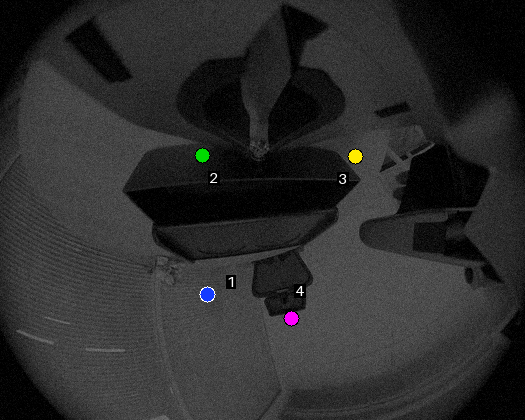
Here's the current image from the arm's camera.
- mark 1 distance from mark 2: 1.009 m
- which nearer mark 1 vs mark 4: Mark 1
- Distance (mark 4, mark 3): 1.688 m
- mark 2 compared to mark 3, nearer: Mark 2
